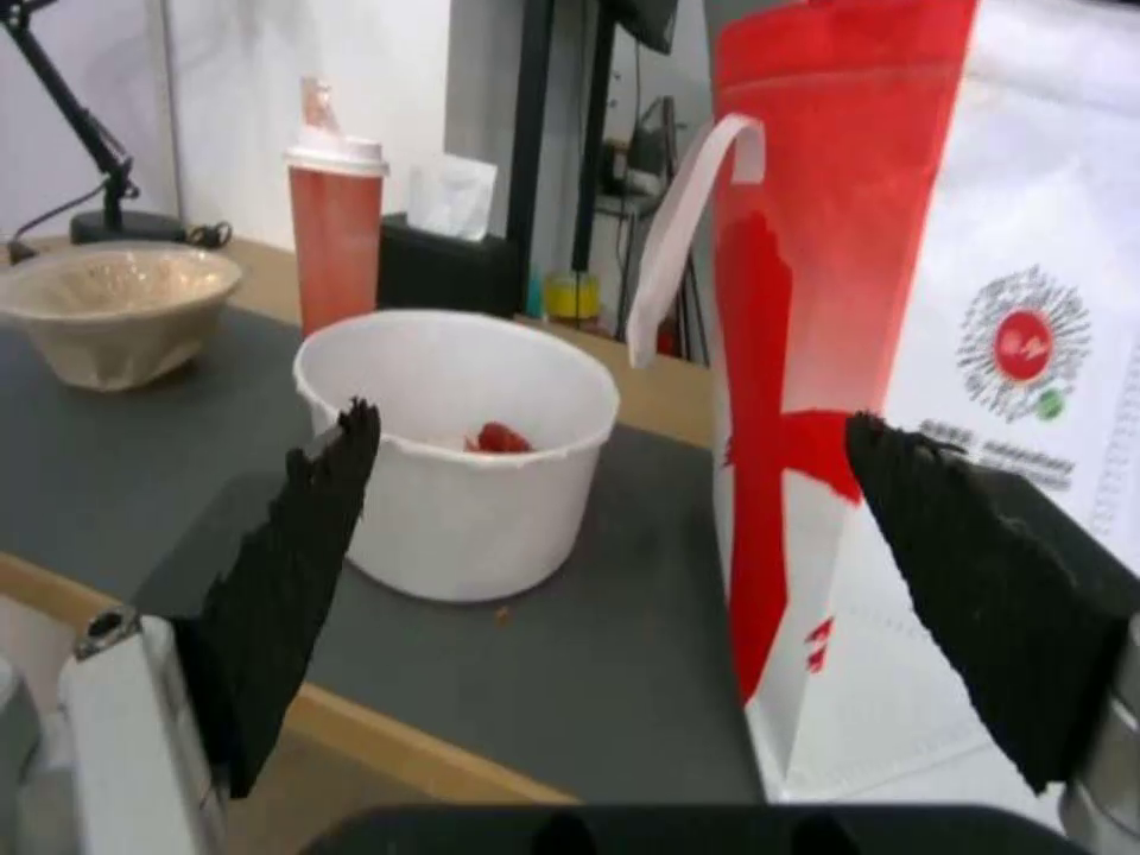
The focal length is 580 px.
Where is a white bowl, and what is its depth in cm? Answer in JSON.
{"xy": [461, 526], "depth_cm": 33.8}
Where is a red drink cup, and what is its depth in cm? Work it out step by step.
Location: (339, 173)
Opposite edges: (295, 233), (379, 225)
Apparent size = √((379 - 295)² + (233 - 225)²) = 84 px
Actual size ≈ 7.0 cm
Distance = focal length × actual size / apparent size = 580 × 7.0 / 84 = 48.3 cm
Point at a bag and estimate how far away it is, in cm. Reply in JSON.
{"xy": [928, 211], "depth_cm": 22.1}
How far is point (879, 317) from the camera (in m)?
0.231
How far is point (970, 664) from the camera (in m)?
0.090
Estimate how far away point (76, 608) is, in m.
0.338
